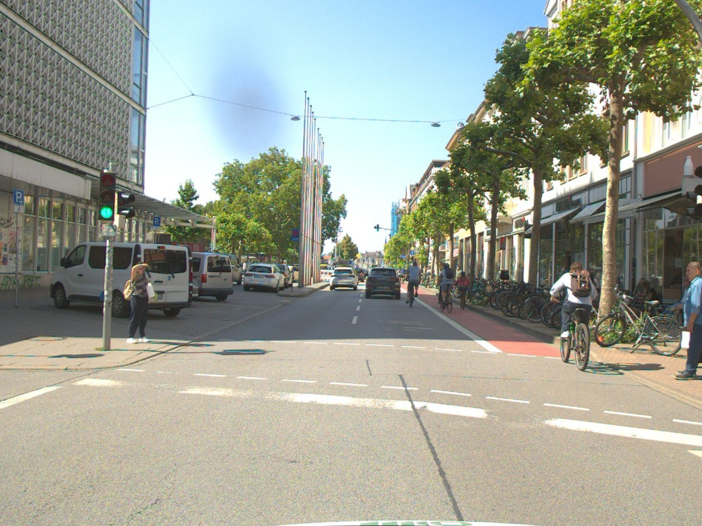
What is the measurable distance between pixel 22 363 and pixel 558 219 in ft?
87.7

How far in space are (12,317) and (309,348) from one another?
917cm

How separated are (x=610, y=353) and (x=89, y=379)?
29.9 ft

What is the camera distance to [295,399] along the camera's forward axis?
26.8 feet

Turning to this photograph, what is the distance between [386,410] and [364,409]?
26cm

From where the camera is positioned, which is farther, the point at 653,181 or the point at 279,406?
the point at 653,181

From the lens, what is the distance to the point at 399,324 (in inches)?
759

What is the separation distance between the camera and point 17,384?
9341 mm

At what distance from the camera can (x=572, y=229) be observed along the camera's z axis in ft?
113

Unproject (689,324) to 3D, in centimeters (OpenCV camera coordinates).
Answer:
(531, 91, 1091)

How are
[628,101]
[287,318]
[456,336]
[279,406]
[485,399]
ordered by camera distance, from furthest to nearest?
[287,318] > [628,101] > [456,336] > [485,399] > [279,406]

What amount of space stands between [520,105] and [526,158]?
36.9 ft

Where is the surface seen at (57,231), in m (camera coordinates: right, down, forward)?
(-13.16, -1.37, 32.30)

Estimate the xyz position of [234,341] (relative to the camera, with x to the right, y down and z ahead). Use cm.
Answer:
(-244, 158, 1502)

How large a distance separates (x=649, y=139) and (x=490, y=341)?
14.5m

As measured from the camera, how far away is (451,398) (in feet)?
27.3

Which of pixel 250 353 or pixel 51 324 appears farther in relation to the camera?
pixel 51 324

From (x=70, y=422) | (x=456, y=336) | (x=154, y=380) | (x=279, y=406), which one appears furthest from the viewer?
(x=456, y=336)

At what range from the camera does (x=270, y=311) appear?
24866 millimetres

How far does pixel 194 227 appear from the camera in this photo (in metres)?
50.6

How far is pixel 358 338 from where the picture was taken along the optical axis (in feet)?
50.7

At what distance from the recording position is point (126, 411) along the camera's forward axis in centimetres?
749

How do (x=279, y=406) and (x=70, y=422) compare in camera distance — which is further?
(x=279, y=406)
